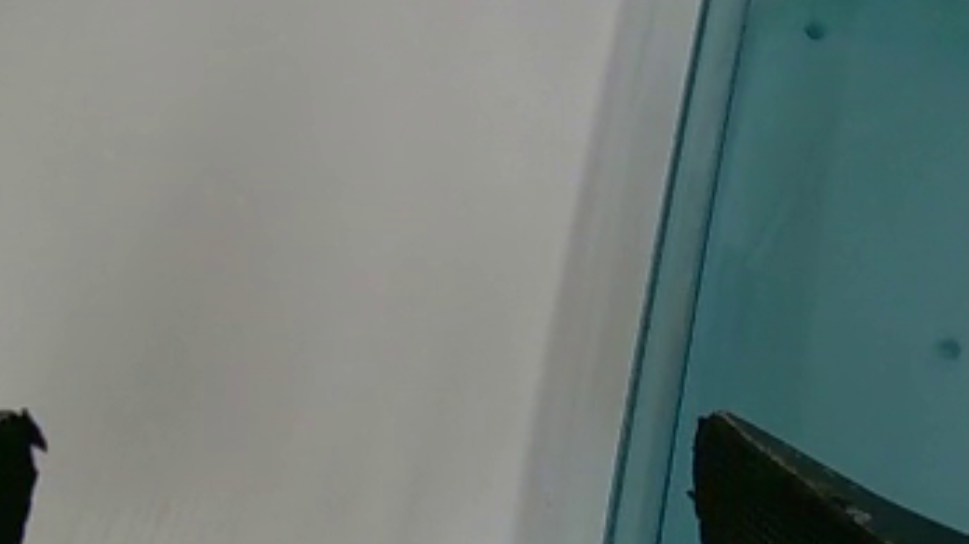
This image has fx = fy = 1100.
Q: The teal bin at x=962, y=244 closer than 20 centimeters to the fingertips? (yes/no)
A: No
